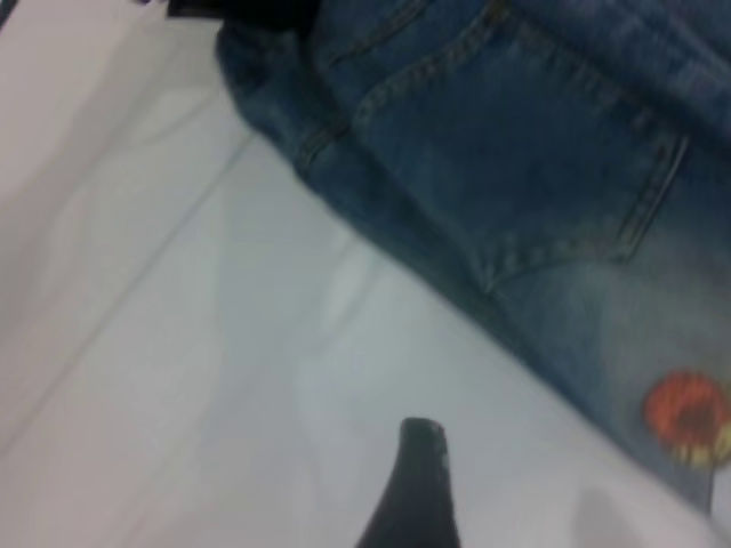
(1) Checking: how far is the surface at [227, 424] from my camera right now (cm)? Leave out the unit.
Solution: 34.3
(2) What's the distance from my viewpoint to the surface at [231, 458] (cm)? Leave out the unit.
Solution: 33.5
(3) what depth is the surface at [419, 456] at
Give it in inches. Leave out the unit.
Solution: 4.3
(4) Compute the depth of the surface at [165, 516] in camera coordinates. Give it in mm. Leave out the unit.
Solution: 339
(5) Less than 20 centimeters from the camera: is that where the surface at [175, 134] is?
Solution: Nope.
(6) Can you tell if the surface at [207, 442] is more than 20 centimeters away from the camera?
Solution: Yep.
